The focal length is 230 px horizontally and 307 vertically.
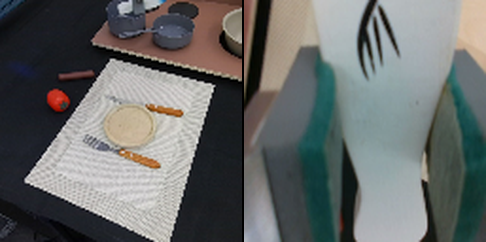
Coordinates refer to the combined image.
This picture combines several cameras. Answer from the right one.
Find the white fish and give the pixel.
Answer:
(386,85)

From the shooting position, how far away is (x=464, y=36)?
0.858 feet
